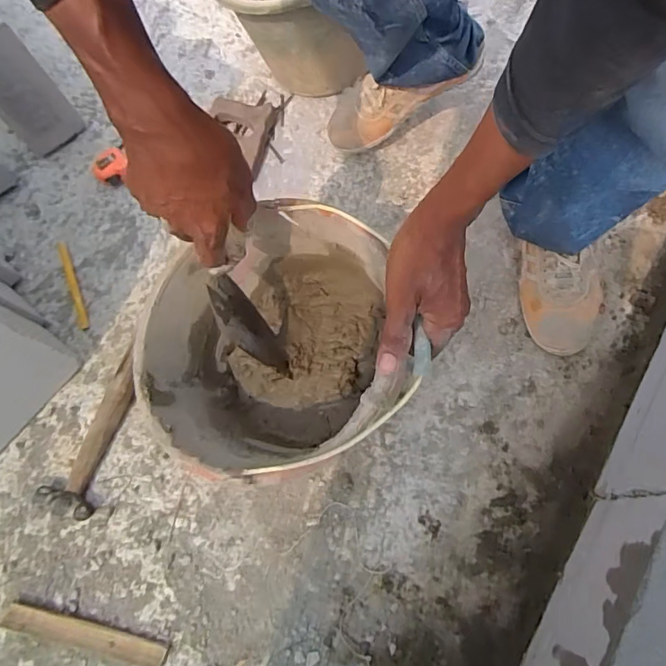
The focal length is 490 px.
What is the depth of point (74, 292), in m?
0.767
